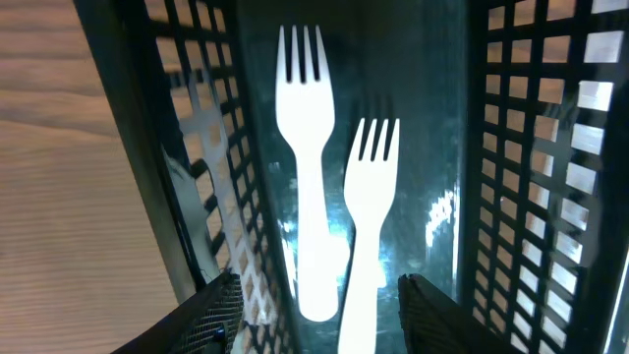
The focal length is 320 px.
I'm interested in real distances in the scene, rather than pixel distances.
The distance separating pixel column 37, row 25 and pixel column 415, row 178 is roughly 19.5 cm.
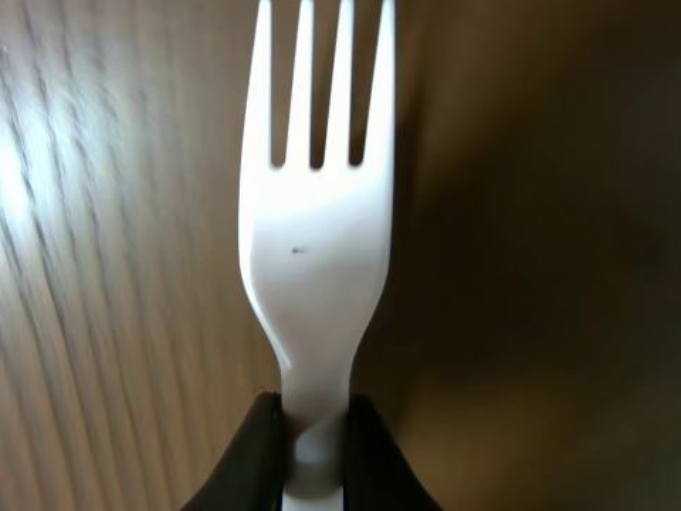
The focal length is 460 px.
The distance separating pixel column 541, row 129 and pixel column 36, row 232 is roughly 11.1 cm.
